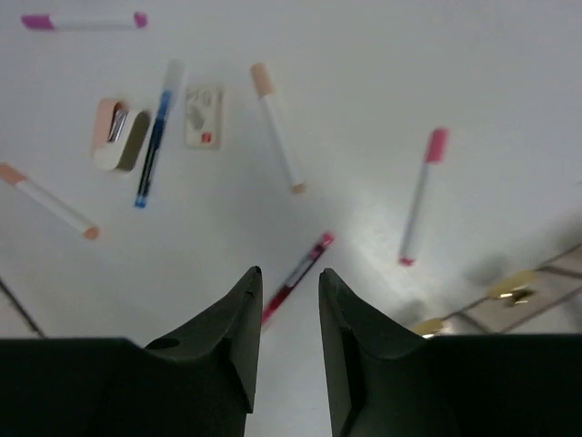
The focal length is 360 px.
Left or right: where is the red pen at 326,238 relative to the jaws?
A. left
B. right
B. right
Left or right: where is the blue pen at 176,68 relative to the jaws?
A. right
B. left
B. left
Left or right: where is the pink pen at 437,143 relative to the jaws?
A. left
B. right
B. right
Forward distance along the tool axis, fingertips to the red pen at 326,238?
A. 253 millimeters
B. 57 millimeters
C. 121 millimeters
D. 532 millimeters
C. 121 millimeters
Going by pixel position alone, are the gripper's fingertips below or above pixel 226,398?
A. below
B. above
B. above
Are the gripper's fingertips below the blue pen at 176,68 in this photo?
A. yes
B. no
A. yes
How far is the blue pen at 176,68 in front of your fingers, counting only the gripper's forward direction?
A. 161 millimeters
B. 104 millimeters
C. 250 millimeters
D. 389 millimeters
C. 250 millimeters
